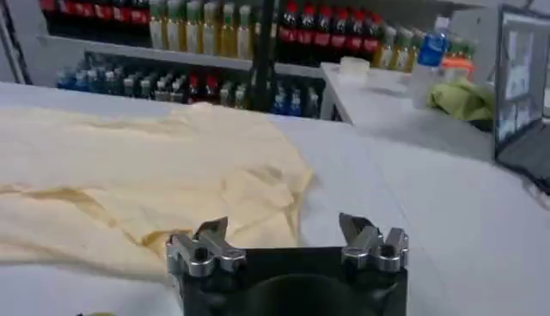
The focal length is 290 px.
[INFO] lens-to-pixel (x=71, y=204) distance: 28.9 centimeters.
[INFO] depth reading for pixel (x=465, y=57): 121.7 centimeters.
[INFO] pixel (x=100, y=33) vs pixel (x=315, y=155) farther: Pixel (x=100, y=33).
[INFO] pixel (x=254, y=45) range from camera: 117.8 centimeters.
